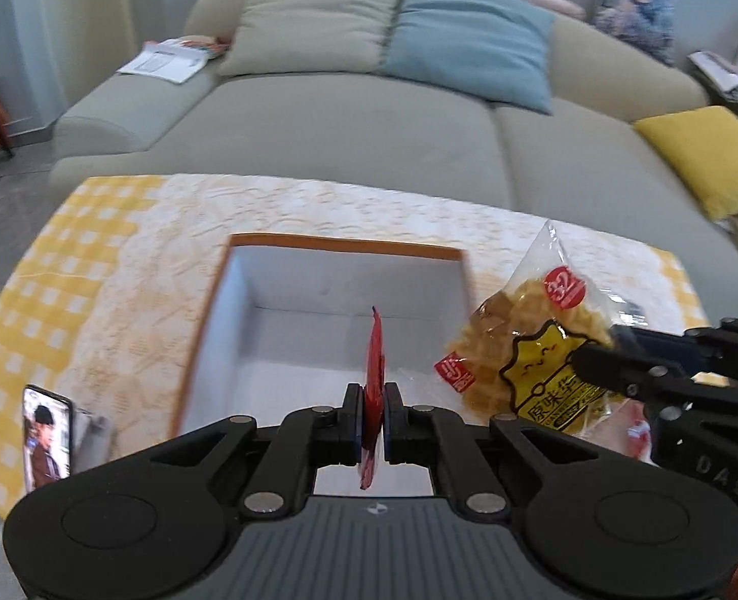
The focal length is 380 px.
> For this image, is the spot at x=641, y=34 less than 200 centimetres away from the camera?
Yes
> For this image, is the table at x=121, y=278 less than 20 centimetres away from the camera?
No
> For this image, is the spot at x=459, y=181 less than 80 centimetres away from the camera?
Yes
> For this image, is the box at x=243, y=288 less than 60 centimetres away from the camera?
Yes
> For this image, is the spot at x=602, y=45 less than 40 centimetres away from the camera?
No
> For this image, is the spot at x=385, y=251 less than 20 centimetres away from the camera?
No
